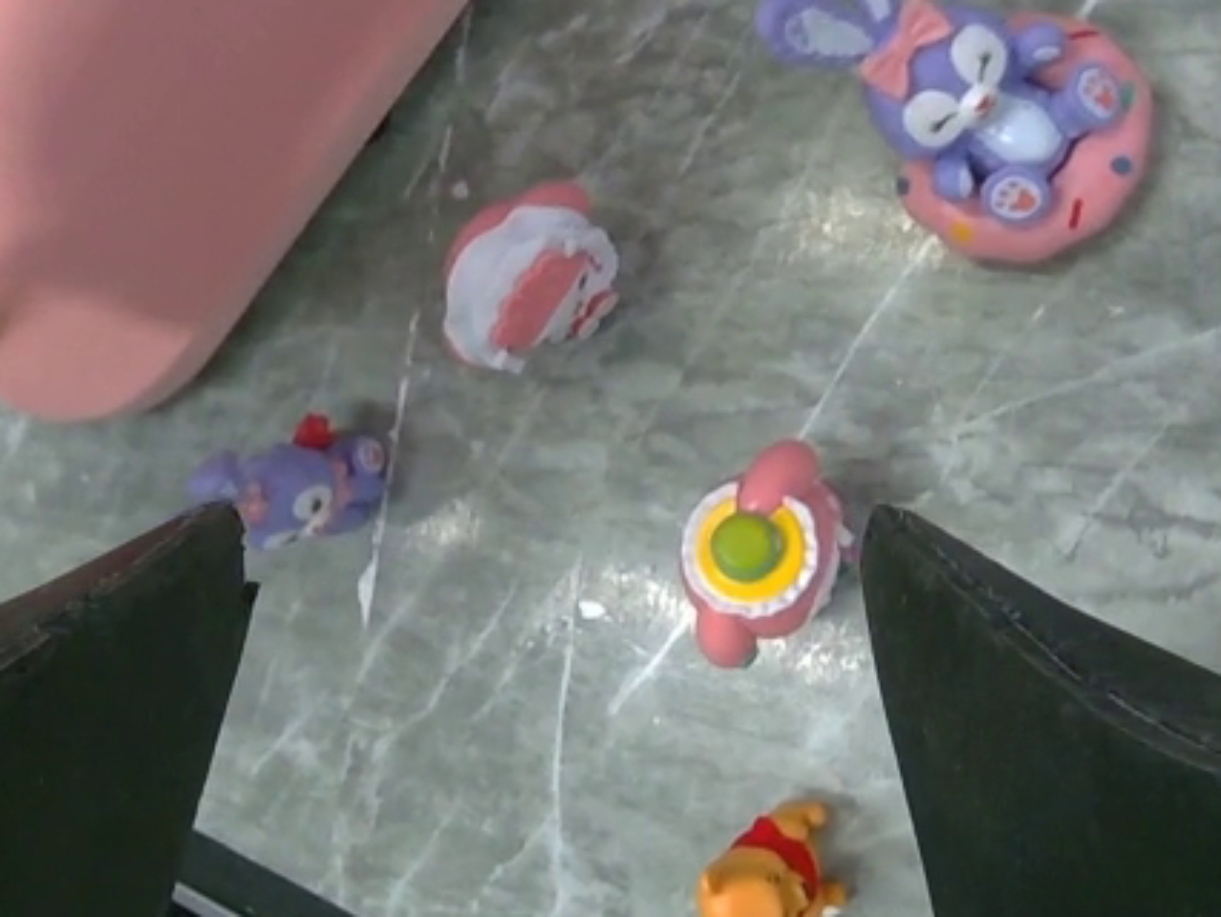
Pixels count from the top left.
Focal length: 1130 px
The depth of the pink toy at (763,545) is 26.6 centimeters.
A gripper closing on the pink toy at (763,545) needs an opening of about 4.5 centimeters.
